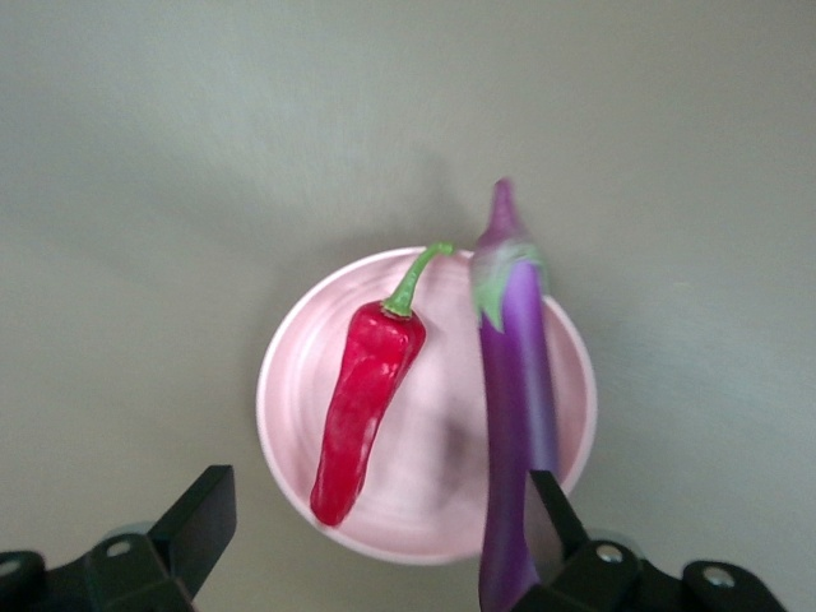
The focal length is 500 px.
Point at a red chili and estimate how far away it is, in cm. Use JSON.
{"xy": [364, 406], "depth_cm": 27.0}
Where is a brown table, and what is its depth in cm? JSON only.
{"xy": [153, 153], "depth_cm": 29.0}
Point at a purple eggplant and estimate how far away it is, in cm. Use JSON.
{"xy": [517, 395], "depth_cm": 25.2}
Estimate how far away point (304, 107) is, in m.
0.285
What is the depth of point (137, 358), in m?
0.313
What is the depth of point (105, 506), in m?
0.331
